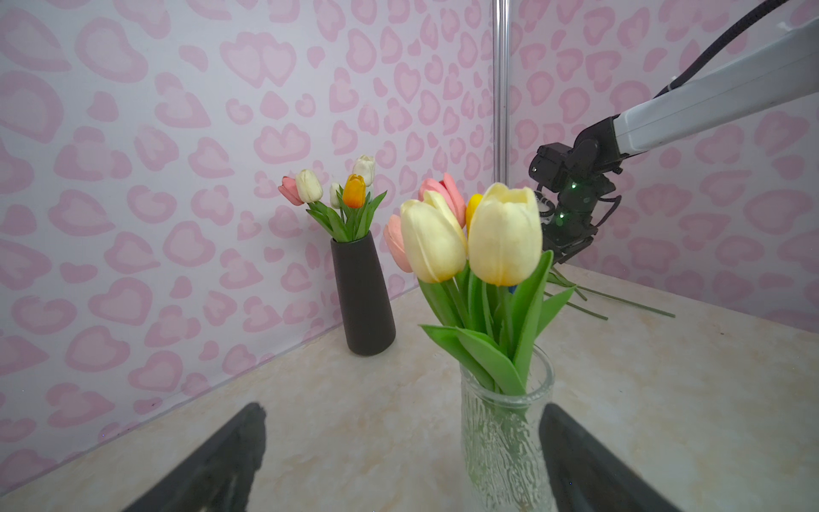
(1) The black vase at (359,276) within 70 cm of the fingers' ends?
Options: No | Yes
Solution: Yes
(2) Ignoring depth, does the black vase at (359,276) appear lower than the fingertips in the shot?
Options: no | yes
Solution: no
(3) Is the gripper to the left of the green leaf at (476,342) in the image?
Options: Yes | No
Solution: Yes
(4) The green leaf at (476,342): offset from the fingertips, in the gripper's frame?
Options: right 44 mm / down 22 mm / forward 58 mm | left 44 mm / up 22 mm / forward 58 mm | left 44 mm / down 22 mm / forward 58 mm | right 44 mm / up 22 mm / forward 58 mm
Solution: right 44 mm / down 22 mm / forward 58 mm
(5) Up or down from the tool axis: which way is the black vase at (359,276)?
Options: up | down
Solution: down
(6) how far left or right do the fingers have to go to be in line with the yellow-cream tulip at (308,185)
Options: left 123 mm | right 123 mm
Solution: left 123 mm
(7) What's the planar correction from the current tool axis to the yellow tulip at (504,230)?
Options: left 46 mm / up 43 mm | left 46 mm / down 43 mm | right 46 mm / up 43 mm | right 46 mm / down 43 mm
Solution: right 46 mm / up 43 mm
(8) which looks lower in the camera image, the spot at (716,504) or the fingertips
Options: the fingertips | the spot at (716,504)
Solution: the spot at (716,504)
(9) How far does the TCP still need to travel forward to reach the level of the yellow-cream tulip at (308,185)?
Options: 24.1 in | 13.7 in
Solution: 13.7 in
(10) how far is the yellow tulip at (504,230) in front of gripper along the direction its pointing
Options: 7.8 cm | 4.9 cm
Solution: 4.9 cm
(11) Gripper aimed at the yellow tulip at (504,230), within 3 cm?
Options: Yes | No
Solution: No
